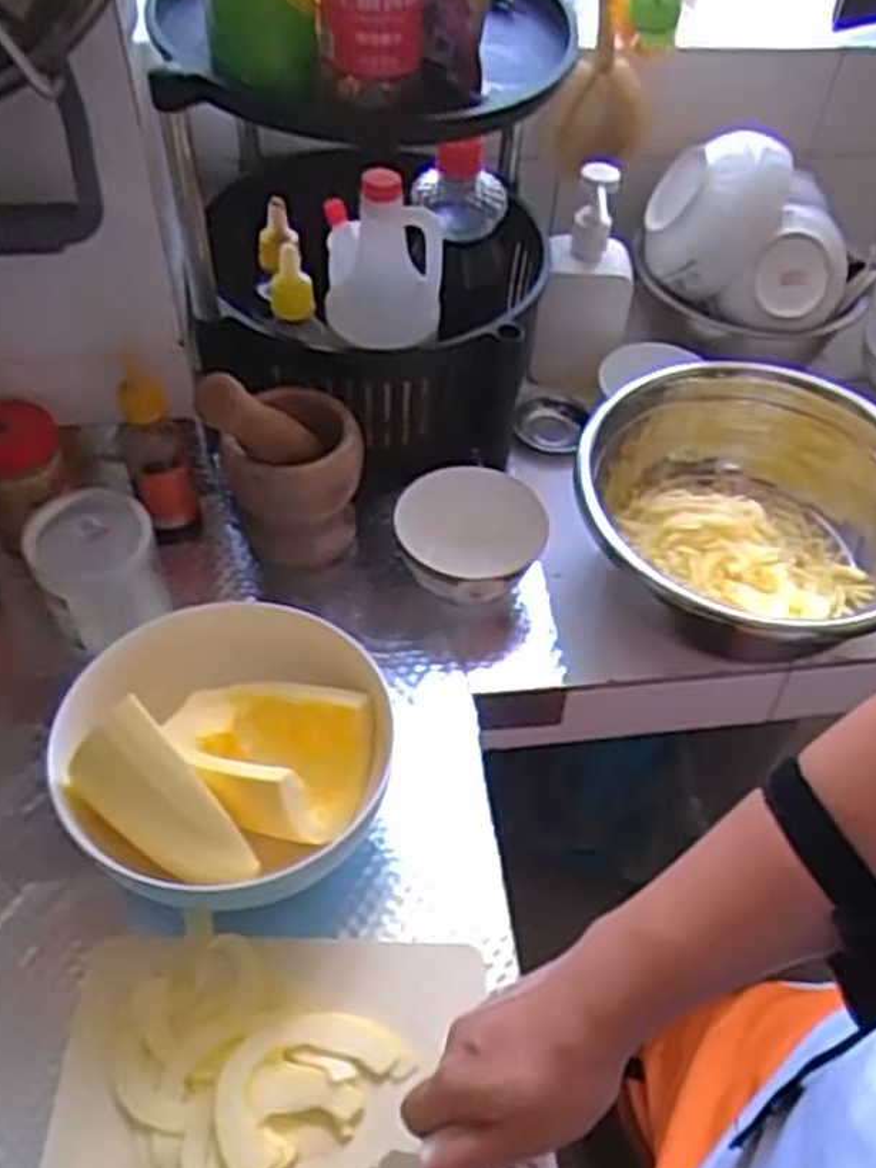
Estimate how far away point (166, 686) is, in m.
0.567
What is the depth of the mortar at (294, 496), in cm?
77.3
